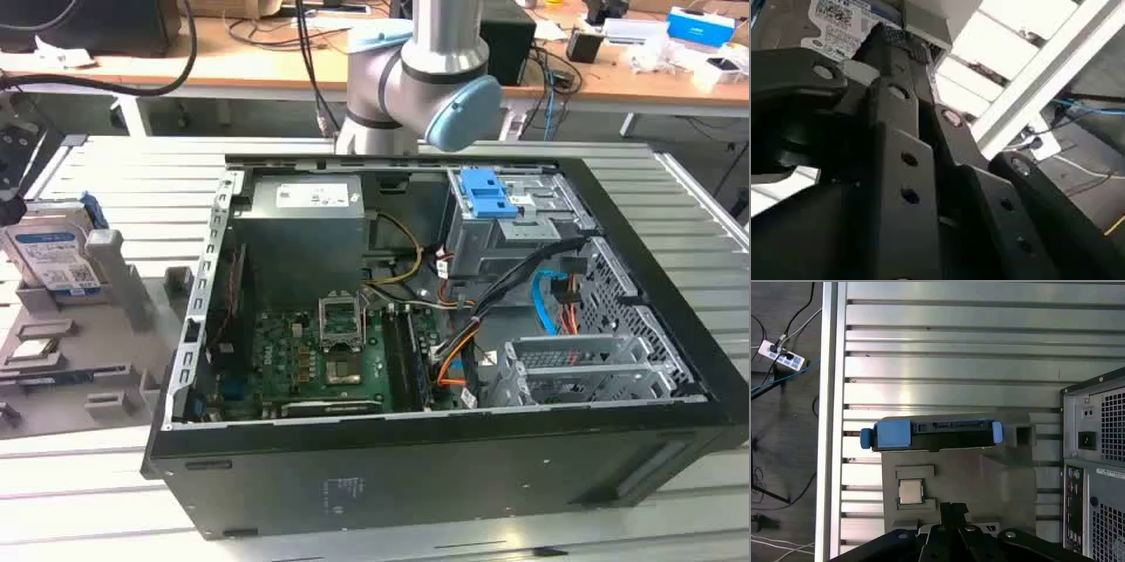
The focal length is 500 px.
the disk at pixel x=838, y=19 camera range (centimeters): 26.1
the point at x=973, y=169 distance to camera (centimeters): 10.4
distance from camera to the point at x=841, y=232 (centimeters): 8.0
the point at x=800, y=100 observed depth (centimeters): 10.0
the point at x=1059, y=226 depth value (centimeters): 11.3
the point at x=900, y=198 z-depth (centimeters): 8.3
